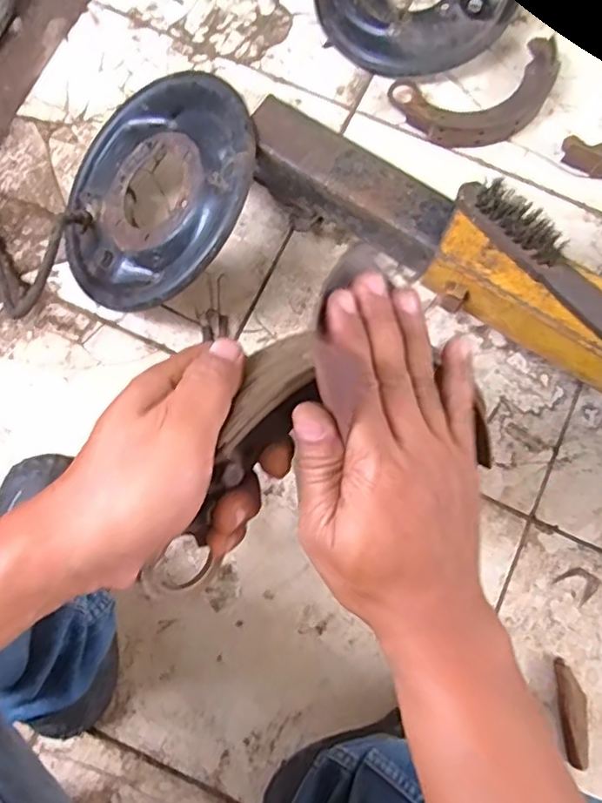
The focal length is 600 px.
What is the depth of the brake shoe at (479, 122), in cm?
78.8
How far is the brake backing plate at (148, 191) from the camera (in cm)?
67.1
